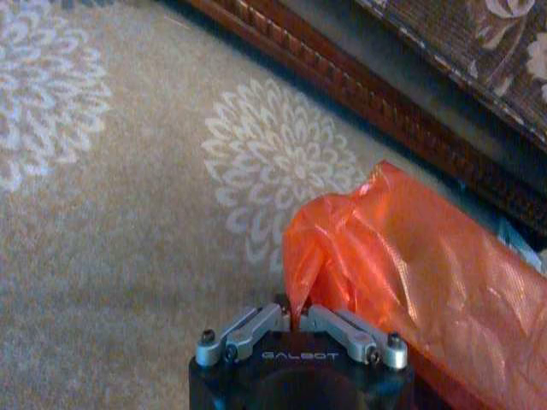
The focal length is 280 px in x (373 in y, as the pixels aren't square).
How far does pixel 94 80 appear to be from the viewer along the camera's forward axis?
0.488m

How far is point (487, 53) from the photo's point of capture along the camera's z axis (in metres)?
0.530

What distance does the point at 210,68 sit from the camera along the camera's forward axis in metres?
0.632

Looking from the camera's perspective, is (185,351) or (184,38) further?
(184,38)

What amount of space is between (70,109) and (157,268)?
24.8cm

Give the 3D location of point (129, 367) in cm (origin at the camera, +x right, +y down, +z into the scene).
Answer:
(-18.8, 15.2, 35.2)

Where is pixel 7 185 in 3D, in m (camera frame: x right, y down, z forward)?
(-0.361, -0.023, 0.369)

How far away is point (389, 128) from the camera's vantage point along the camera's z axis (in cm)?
73.8

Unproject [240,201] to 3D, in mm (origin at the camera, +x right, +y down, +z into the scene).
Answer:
(-70, -11, 531)

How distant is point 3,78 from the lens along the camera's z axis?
422mm

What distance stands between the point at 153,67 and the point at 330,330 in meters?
0.567

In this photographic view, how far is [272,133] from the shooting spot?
64.3 centimetres

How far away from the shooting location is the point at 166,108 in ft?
1.757

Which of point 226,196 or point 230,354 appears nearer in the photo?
point 230,354

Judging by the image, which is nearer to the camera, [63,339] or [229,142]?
[63,339]

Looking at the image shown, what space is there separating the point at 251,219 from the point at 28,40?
0.437m

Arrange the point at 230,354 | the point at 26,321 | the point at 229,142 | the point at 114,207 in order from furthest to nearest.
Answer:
the point at 229,142, the point at 114,207, the point at 26,321, the point at 230,354

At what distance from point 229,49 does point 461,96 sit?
0.584m

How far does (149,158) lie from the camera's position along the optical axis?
0.479 meters

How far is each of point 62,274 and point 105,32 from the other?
374mm

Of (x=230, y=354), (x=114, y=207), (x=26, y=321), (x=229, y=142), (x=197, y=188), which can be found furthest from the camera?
(x=229, y=142)

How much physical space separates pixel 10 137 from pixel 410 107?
2.638 ft

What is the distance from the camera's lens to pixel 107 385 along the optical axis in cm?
33.5
